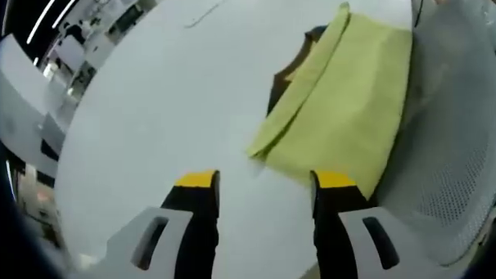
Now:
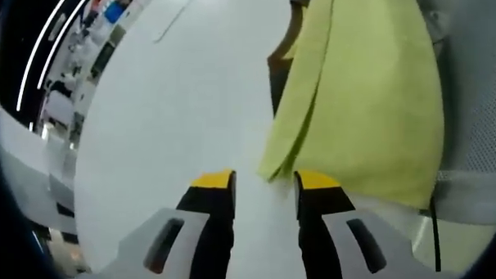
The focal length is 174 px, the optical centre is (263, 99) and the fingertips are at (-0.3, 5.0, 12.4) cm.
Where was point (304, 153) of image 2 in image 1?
[279, 147]
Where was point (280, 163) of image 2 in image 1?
[261, 148]
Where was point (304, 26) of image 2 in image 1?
[308, 58]
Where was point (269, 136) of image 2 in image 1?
[260, 128]
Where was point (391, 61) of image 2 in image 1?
[361, 105]
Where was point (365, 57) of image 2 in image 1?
[343, 96]
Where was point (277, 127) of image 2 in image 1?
[266, 124]
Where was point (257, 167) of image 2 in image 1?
[246, 147]
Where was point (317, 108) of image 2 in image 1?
[297, 120]
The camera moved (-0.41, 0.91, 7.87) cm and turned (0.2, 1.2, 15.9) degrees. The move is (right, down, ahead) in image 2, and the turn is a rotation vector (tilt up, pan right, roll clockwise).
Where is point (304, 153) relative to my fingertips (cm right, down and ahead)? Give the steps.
Match in image 1: (279, 147)
Lens distortion: too large to triangulate
Depth ≈ 15.2 cm
Right of the camera ≈ 3.8 cm
Down from the camera ≈ 5.0 cm
From the fingertips = (right, down, depth) - fingertips = (3.8, 5.0, 15.2) - (-0.3, 5.0, 12.4) = (4.1, 0.0, 2.8) cm
Between the fingers? no
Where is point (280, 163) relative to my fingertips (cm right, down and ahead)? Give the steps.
Match in image 1: (261, 148)
Lens distortion: small
With the camera's turn undone = (261, 148) rotated by (-0.2, -1.2, -15.9) degrees = (271, 148)
Disparity in y = 148 - 163 = -15 px
Pixels from centre = 148 - 99 = 49 px
Depth = (focal length · move down - pixels from centre · move ahead) / disparity = (174 · 0.91 - 49 · 7.87) / (-15) = (158.34 - 385.63) / (-15) = -227.29 / (-15) = 15.2 cm
Right of the camera ≈ 1.6 cm
Down from the camera ≈ 5.9 cm
From the fingertips = (right, down, depth) - fingertips = (1.6, 5.9, 15.2) - (-0.3, 5.0, 12.4) = (1.9, 0.9, 2.8) cm
Between the fingers? no
